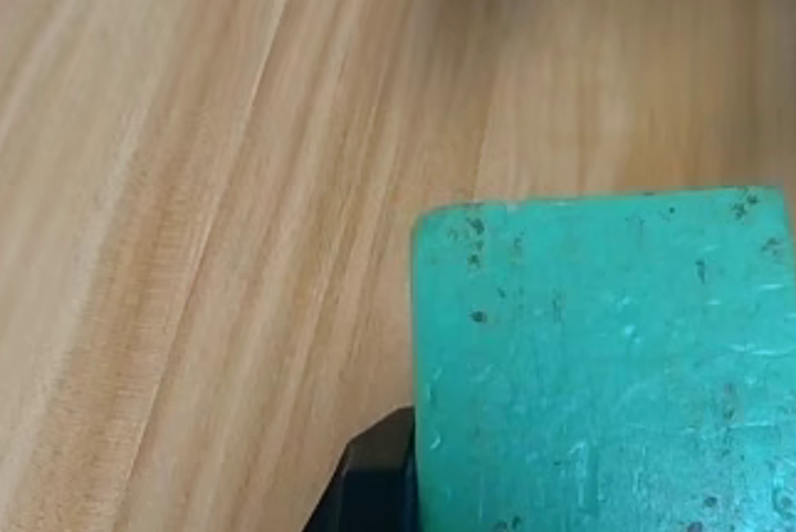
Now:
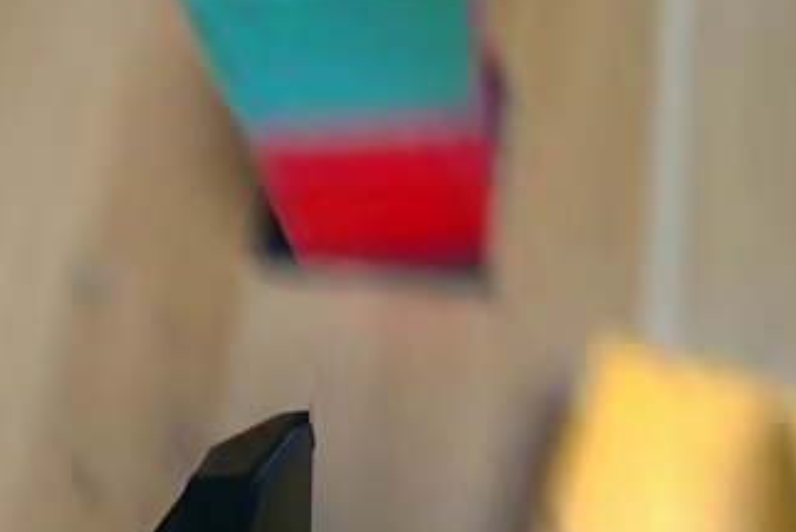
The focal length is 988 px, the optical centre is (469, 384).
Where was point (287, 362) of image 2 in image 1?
out of view
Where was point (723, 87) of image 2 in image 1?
out of view
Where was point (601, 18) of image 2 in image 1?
hidden
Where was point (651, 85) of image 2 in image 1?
out of view
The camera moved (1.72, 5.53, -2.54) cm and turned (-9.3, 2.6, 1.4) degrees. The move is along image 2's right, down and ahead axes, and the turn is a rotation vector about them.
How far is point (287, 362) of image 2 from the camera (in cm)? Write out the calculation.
Same point in image 1: out of view, so can't triangulate
Estimated depth ≈ 20.3 cm
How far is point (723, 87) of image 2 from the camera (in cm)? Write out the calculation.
Same point in image 1: out of view, so can't triangulate
Estimated depth ≈ 21.8 cm
